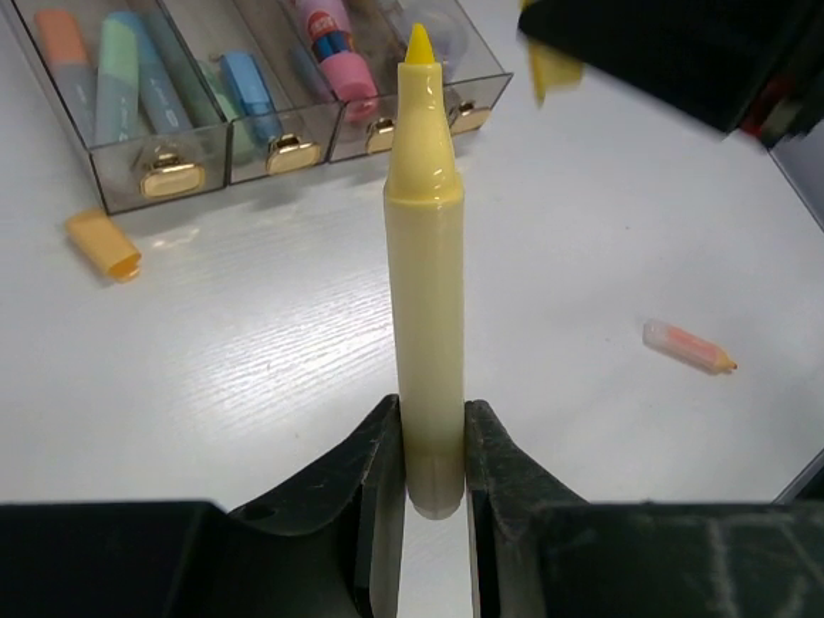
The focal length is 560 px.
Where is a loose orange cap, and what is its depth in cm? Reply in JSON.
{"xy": [103, 243], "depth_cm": 32.3}
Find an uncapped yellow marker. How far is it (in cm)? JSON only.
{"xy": [426, 270], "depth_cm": 9.6}
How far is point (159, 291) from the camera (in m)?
0.34
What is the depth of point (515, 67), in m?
0.55
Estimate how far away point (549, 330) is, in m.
0.45
